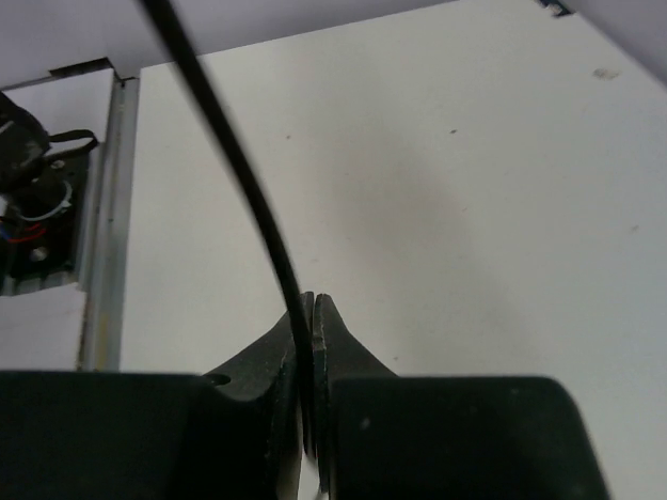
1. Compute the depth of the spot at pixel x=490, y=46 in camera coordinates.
Approx. 24.6 inches
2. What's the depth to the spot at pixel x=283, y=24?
Approx. 28.3 inches
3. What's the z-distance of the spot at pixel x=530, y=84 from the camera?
Approx. 22.2 inches
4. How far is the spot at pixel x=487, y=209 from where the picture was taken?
Approx. 17.8 inches
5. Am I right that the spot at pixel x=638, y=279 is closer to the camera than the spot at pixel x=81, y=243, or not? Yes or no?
Yes
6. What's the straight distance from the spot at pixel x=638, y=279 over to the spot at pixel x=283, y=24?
Approx. 25.5 inches
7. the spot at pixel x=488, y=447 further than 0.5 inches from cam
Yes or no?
Yes
